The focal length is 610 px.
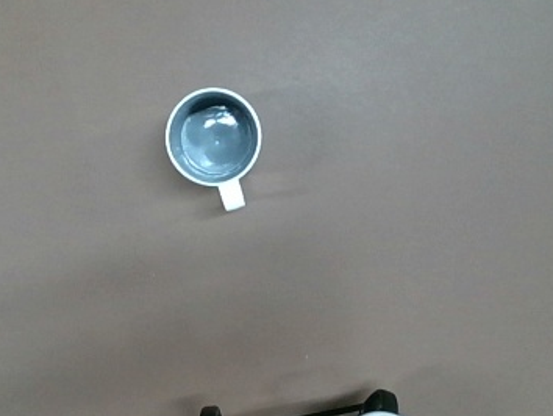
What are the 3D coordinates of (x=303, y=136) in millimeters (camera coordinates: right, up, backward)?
(26, 70, -616)

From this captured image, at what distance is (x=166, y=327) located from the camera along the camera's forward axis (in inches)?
24.66

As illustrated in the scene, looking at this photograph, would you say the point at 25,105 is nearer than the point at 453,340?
Yes

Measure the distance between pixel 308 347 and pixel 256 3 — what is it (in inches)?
13.83

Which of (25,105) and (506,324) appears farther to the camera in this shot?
(506,324)

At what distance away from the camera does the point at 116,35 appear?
23.50 inches

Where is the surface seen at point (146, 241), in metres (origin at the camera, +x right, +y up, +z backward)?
(-0.135, -0.035, -0.617)

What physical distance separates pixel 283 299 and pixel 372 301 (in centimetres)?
9.2

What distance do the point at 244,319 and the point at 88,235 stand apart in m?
0.18

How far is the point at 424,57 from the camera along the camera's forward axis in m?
0.61

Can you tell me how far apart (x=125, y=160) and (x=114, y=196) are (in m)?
0.04

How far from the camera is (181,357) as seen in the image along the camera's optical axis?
630mm

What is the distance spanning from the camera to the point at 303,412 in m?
0.64

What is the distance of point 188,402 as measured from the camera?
0.64 metres

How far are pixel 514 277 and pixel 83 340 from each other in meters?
0.46

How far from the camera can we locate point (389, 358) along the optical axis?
64.2 cm

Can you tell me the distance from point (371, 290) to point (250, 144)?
20.2cm

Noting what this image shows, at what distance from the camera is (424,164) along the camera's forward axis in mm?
624

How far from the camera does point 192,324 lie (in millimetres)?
628

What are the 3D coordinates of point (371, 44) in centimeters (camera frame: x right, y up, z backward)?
(9.1, 15.8, -61.0)
